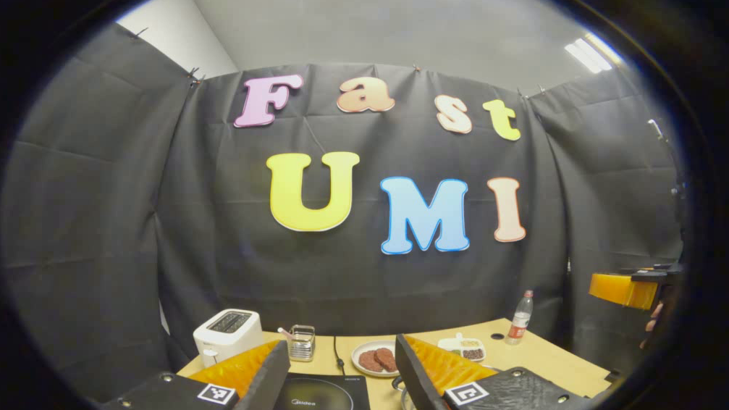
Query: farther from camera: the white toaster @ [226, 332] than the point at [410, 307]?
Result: no
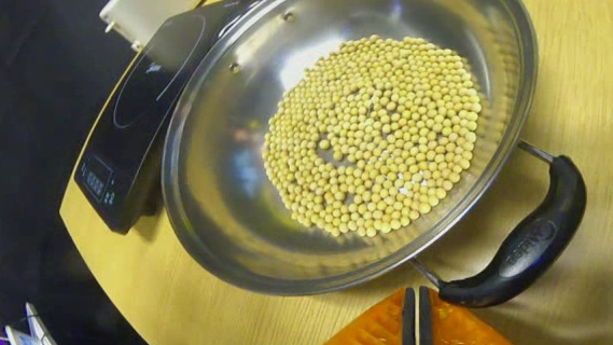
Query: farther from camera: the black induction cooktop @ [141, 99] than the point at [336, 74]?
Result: yes
